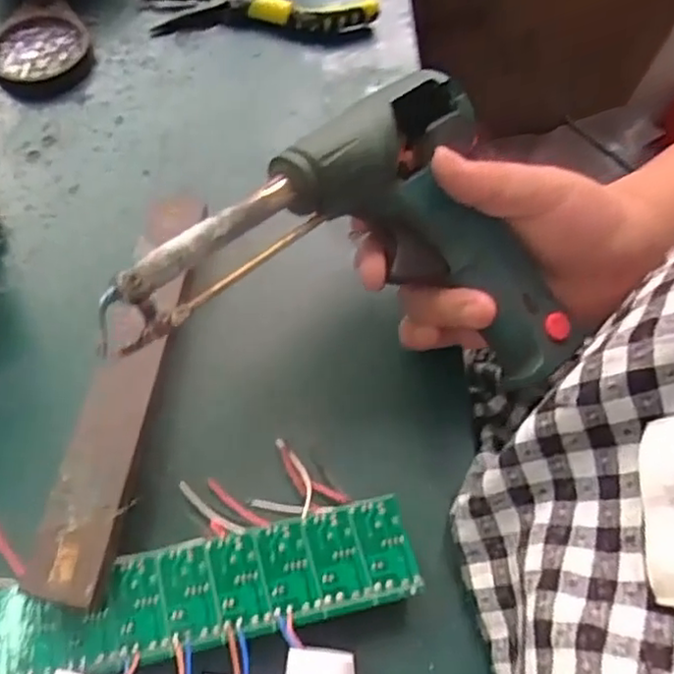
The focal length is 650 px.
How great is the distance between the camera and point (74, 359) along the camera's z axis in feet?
1.128

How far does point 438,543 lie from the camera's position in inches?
11.50

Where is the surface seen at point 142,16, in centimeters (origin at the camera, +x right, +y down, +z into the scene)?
(-13.5, -22.2, 42.9)

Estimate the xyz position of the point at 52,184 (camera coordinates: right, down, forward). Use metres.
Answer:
(-0.168, -0.090, 0.360)

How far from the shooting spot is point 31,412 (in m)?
0.329

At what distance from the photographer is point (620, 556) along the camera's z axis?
0.782ft

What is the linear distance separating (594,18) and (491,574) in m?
0.888

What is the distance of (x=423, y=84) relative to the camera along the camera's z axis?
0.944 ft

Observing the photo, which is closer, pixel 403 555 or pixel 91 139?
pixel 403 555

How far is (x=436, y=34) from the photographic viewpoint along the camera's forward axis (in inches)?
33.67

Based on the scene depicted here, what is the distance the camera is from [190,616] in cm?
25.6

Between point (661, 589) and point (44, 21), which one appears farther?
point (44, 21)

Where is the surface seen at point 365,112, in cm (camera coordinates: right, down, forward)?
(1.0, -9.6, 28.2)

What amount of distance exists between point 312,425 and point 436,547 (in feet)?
0.247

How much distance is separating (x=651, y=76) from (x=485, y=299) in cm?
83.9

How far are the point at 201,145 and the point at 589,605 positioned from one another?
11.89 inches

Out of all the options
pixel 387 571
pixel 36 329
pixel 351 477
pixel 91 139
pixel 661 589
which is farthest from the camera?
pixel 91 139

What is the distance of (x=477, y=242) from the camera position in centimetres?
29.0

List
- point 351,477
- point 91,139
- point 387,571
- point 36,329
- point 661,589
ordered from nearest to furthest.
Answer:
point 661,589
point 387,571
point 351,477
point 36,329
point 91,139

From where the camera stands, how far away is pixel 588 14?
92.6 cm

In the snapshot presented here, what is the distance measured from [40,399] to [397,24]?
1.084ft

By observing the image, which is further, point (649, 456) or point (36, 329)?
point (36, 329)

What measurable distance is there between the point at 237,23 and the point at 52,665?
38.9 centimetres
